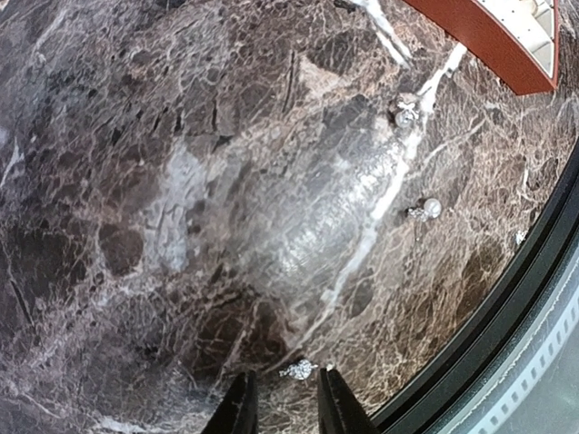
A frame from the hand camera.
Of the two, the spot at pixel column 74, row 252 and the spot at pixel column 408, row 363, the one nearest the camera is the spot at pixel column 74, row 252.
The distance of the spot at pixel column 502, row 68 from the spot at pixel column 74, row 252 is about 18.6 cm.
A string stretched from the spot at pixel column 284, row 34 to the spot at pixel column 480, row 73 would measure 9.0 cm.
From where the picture was taken, the spot at pixel column 284, row 34 is about 9.1 cm away.
The range from the camera to the spot at pixel column 480, row 73 is 11.2 cm.
